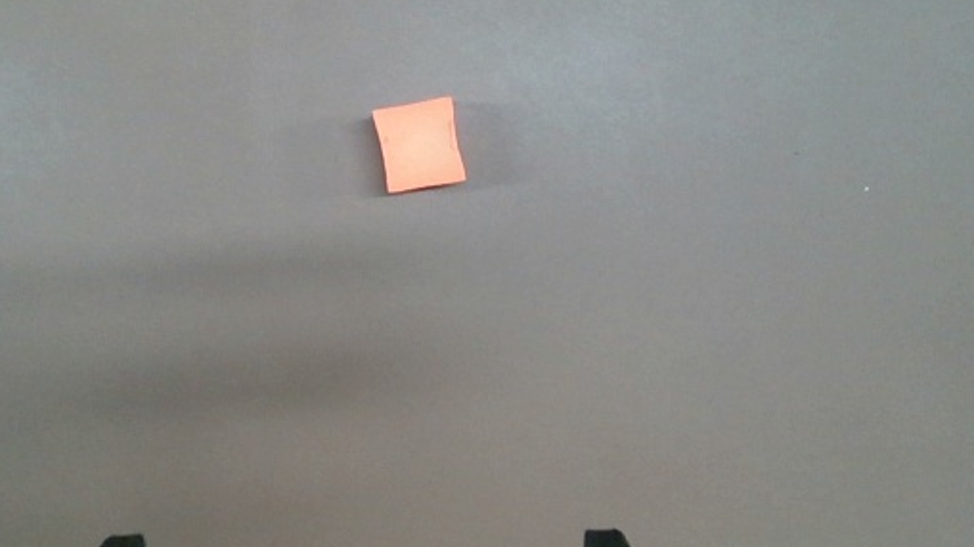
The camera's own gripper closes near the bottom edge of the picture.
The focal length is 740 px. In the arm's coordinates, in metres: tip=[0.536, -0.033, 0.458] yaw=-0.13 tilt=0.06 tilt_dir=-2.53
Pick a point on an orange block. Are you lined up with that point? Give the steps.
Orange block: pixel (418, 136)
Where the gripper would land: (421, 258)
Offset right in the picture ≈ 0.000 m
Offset up in the picture ≈ 0.100 m
Picture right, in the arm's axes = (cos(yaw), sin(yaw)) = (cos(-0.13), sin(-0.13)) = (0.992, -0.130)
Picture up, in the arm's axes = (-sin(yaw), cos(yaw)) = (0.130, 0.992)
Move = offset right × picture right + offset up × picture up = 0.000 × (0.992, -0.130) + 0.100 × (0.130, 0.992) = (0.013, 0.099) m
Goal = tip + move = (0.536, -0.033) + (0.013, 0.099) = (0.549, 0.066) m
Distance to move = √(0.013² + 0.099²) = 0.100 m
Lined up (within 0.02 m)? 0.100 ≥ 0.02, so no
